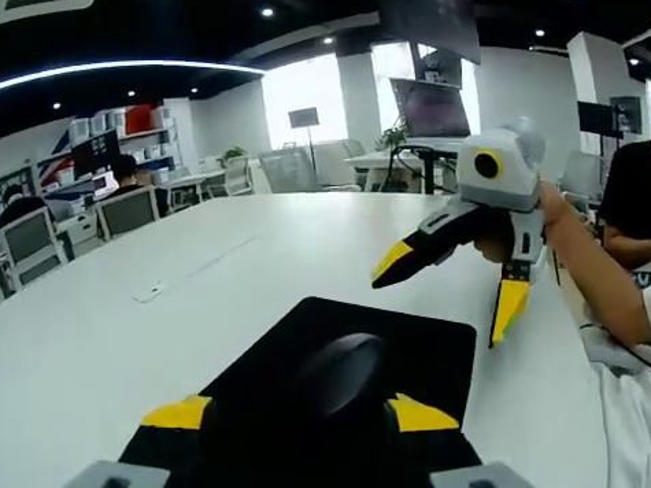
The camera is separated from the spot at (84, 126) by 301 cm.
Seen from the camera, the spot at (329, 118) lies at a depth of 498 cm.
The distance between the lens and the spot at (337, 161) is 521 cm.
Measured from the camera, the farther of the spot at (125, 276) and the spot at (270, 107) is the spot at (270, 107).
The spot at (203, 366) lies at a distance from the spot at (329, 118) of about 533 cm.
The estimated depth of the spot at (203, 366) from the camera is 24 cm.
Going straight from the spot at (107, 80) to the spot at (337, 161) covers 440 cm.
